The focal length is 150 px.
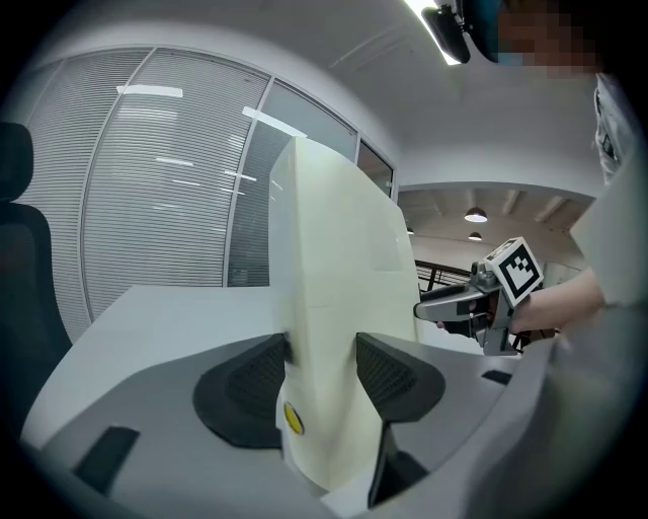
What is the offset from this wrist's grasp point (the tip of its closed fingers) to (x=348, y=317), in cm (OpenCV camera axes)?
(1.0, -1.4, -0.9)

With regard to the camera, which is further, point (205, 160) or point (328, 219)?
point (205, 160)

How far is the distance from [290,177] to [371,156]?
7.517 ft

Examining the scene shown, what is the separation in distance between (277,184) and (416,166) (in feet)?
9.118

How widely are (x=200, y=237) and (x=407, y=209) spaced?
4.160 metres

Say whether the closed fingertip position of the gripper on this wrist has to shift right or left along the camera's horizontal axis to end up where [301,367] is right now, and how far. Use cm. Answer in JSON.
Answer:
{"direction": "left", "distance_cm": 2.0}

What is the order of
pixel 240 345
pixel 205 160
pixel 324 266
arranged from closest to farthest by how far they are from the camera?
pixel 240 345 < pixel 324 266 < pixel 205 160

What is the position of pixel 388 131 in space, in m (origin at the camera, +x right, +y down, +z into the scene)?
(1.001, -1.951, 1.789)

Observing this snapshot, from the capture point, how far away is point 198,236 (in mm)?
811

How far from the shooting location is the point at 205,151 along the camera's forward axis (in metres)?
0.714

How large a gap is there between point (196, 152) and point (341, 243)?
47.28 inches

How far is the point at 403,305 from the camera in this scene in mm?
146

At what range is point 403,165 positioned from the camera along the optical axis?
6.924ft

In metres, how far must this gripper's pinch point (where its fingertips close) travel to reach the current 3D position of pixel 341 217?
0.086

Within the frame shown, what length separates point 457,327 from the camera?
0.188 metres

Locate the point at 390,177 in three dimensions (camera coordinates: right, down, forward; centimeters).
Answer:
(106.3, -128.6, 209.1)

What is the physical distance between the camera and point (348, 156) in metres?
1.449

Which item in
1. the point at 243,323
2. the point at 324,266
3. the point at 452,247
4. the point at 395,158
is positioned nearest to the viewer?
the point at 324,266

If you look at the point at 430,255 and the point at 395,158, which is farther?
the point at 430,255

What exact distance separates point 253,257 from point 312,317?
111.1cm

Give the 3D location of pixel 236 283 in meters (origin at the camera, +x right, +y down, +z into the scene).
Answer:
(-0.624, 0.167, 1.025)

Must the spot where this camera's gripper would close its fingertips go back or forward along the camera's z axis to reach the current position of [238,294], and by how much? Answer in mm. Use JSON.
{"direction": "forward", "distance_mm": 423}

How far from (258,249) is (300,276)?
1104 millimetres

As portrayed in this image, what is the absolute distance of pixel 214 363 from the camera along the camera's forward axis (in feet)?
0.154

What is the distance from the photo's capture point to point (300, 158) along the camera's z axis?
0.102 metres

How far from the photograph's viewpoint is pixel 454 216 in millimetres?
2904

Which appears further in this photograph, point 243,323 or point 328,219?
point 243,323
